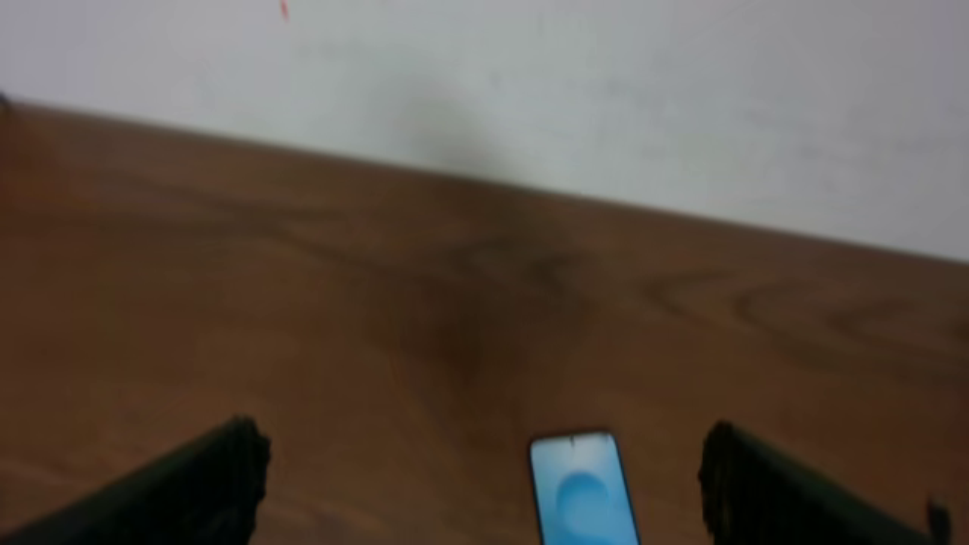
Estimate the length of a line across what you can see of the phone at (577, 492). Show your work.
Real span ~ 7.3 cm
Opposite edges: (537, 498), (625, 486)
Apparent span = sqrt((625 - 537)**2 + (498 - 486)**2) = 89 px
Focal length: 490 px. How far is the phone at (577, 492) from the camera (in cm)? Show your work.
Depth = focal length * real span / apparent span = 490 * 7.3 / 89 = 40.2 cm
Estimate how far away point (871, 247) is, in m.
0.551
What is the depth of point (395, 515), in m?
0.373
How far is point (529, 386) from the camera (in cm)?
43.3
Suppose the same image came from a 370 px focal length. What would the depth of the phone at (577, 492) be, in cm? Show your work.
Depth = focal length * real span / apparent span = 370 * 7.3 / 89 = 30.3 cm
